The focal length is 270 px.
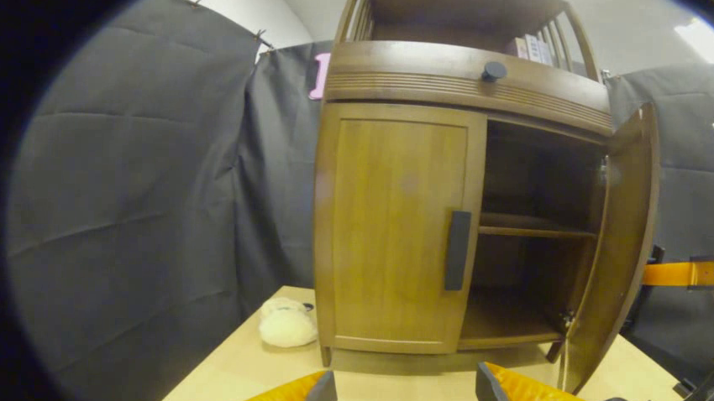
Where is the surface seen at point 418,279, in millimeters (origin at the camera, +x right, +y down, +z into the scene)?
(106, 156, 437)

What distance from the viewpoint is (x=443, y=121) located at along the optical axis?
16.85 inches

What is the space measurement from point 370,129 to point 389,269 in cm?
26.9

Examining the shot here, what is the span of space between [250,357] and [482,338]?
1.679ft

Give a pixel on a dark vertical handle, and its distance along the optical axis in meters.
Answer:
(458, 249), 0.415 meters

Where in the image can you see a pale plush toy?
(286, 323)

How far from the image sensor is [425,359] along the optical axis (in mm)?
506

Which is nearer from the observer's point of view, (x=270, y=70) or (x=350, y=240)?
(x=350, y=240)

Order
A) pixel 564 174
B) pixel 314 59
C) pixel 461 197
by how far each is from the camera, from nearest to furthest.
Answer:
pixel 461 197, pixel 564 174, pixel 314 59

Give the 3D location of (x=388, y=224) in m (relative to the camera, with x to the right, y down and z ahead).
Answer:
(0.051, 0.044, 0.435)

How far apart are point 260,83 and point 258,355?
4.188ft

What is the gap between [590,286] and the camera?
0.414 m

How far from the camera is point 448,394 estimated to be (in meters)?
0.371

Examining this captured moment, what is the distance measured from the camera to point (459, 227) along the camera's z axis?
41.4 centimetres

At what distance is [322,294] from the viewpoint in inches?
17.72

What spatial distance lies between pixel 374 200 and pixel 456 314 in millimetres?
290

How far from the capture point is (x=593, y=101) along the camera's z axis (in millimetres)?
404

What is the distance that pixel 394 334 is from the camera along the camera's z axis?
44.8 centimetres

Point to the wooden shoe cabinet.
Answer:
[465,88]

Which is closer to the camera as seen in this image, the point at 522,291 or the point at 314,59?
the point at 522,291
